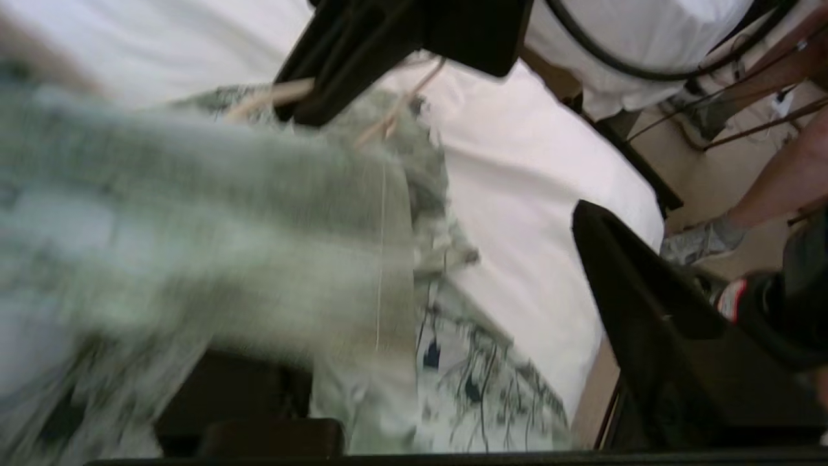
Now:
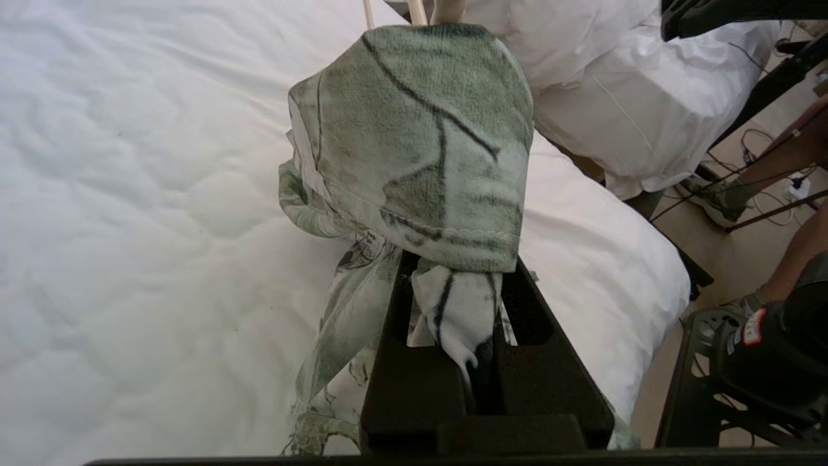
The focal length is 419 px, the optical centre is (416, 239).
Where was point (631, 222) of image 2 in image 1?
[607, 163]
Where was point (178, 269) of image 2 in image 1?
out of view
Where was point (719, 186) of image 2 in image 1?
[704, 102]
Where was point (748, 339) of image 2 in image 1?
[723, 312]
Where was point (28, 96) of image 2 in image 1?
out of view
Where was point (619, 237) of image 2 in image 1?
[590, 185]
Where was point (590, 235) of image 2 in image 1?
[556, 183]
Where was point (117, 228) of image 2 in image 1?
out of view
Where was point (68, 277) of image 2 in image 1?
out of view
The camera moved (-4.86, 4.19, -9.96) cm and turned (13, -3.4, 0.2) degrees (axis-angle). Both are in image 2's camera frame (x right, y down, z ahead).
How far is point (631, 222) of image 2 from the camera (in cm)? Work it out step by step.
Match in image 1: (607, 163)
Lens distortion: small
Corrected for the turn = (607, 163) rotated by (-13, 3.4, -0.2) degrees = (635, 257)
Shift in y = 257 - 222 = 35 px
Pixels from centre = 257 - 239 = 18 px
Depth = (focal length * move down - pixels from centre * move ahead) / shift = (419 * 4.19 - 18 * (-9.96)) / 35 = (1755.61 - (-179.28)) / 35 = 1934.89 / 35 = 55.3 cm
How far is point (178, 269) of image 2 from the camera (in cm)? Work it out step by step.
Match in image 1: out of view, so can't triangulate
Depth by eye ~ 33.9 cm
